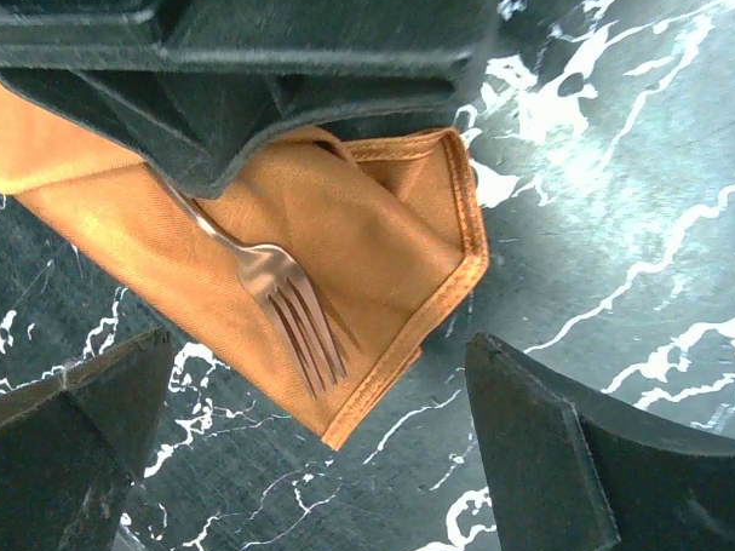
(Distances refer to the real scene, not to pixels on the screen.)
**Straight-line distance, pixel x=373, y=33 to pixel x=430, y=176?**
10.7 centimeters

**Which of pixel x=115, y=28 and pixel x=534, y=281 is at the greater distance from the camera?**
Pixel x=534, y=281

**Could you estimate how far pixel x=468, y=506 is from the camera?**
21.8 centimeters

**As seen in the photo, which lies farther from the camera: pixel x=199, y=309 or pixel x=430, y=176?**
Pixel x=199, y=309

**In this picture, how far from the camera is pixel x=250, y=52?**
8.0 centimeters

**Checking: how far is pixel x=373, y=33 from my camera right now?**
7.6 centimeters

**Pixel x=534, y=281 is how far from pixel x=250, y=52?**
14.0 centimeters

